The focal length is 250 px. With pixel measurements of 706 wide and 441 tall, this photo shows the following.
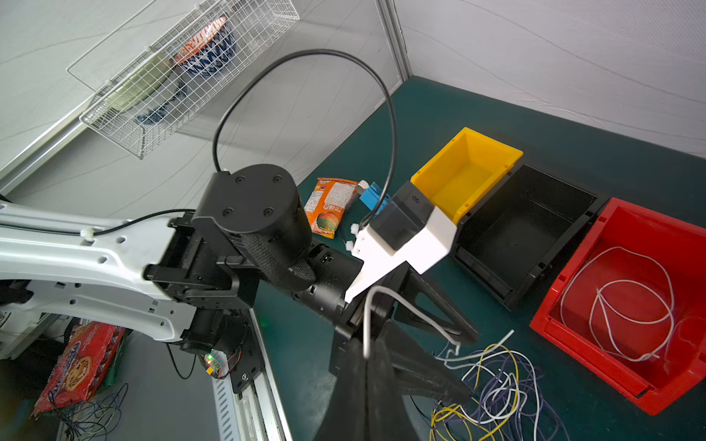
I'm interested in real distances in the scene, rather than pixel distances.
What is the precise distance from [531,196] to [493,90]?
1.059ft

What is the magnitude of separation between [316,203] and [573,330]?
52.4 cm

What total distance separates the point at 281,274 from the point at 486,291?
338 mm

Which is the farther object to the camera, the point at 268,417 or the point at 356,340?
the point at 268,417

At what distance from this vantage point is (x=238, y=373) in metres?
0.48

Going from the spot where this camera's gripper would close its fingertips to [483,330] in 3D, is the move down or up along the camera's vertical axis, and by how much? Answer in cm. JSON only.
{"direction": "down", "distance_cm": 11.0}

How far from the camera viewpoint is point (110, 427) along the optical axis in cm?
55.8

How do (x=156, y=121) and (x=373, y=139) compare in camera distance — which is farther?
(x=373, y=139)

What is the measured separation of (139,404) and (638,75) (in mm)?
1126

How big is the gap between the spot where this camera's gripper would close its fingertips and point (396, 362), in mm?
100

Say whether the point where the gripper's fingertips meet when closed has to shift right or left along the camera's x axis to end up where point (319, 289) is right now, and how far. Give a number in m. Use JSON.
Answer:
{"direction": "left", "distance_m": 0.036}

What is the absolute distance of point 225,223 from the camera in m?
0.16

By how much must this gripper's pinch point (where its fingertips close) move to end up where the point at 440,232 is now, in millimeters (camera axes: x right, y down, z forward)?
(48, -40, 57)

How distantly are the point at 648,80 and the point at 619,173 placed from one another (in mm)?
134

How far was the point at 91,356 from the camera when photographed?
0.63m

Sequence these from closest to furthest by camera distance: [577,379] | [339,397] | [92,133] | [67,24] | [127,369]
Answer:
1. [339,397]
2. [577,379]
3. [67,24]
4. [92,133]
5. [127,369]

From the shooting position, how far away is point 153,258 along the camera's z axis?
21.3 cm

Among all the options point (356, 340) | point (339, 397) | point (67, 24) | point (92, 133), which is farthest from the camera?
point (92, 133)

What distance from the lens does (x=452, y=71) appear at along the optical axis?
0.68 m

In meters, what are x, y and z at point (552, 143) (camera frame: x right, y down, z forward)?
(0.374, -0.130, 0.487)

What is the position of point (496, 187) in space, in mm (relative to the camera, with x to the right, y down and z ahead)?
(213, -41, 395)

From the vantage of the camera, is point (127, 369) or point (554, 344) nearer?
point (554, 344)

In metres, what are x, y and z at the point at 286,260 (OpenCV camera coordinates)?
(-0.059, 0.033, 0.192)

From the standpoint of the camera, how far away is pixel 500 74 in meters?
0.58

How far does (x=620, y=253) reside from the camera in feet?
1.14

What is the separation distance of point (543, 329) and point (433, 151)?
1.317 feet

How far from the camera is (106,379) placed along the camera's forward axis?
0.63 metres
